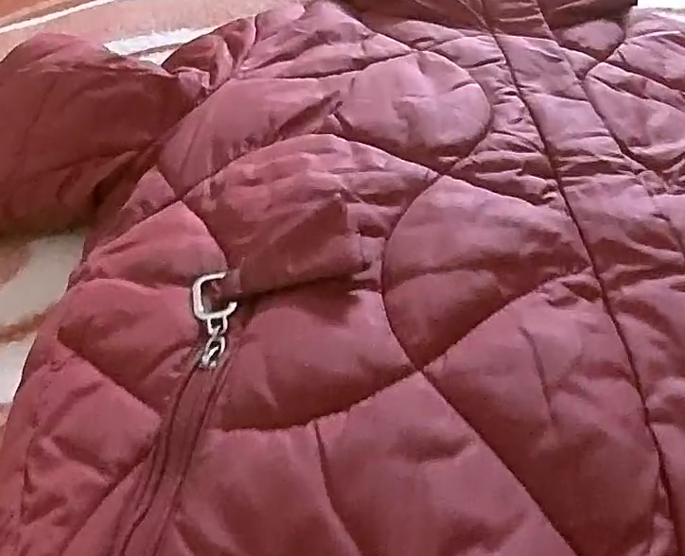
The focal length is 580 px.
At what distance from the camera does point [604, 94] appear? ~34.1 centimetres
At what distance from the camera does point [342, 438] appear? ~17.5 centimetres
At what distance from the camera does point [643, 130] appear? ~31.7 centimetres
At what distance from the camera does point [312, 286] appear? ~22.0 centimetres
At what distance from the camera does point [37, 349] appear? ~20.2 centimetres
